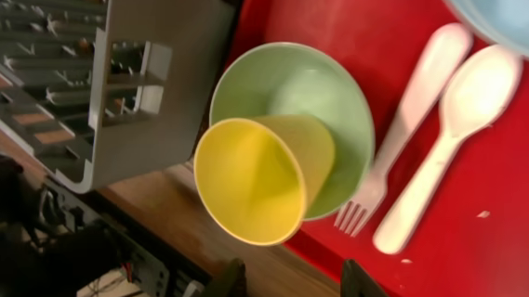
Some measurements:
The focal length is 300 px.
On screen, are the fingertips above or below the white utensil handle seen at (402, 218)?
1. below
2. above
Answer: 1.
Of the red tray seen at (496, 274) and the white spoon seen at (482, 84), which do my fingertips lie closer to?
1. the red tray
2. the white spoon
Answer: 2.
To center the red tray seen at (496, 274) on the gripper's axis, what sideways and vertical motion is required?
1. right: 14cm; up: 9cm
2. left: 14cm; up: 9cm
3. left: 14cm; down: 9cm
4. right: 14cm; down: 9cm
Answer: 4.
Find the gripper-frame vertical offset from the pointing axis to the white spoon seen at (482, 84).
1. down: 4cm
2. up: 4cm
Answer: 2.
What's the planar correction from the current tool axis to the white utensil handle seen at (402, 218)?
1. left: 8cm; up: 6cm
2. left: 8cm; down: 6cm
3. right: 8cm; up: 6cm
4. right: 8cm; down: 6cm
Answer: 4.
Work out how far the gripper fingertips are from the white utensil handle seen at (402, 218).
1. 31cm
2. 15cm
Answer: 2.
